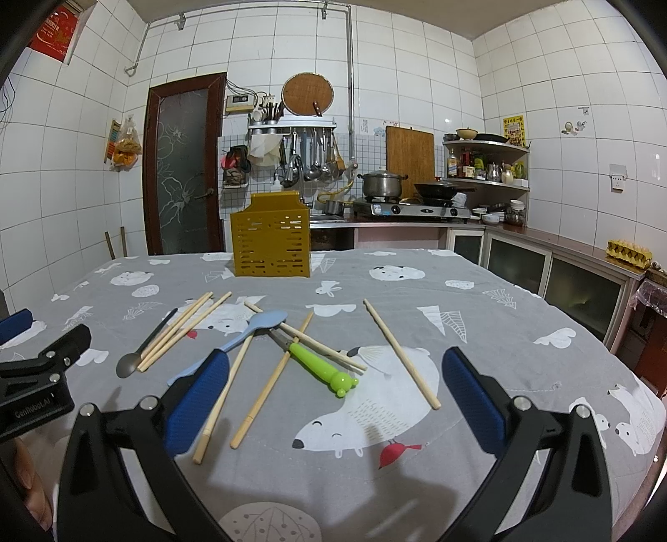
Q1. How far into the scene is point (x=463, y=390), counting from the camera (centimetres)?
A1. 8 cm

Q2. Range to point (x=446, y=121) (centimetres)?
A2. 177 cm

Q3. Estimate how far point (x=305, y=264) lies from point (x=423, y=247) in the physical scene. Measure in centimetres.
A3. 117 cm

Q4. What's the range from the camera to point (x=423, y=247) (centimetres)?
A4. 148 cm

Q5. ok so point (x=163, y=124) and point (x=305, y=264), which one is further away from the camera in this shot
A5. Point (x=163, y=124)

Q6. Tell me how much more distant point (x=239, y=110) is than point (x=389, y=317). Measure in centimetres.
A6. 110 cm

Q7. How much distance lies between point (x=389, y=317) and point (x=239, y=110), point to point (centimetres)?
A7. 178 cm

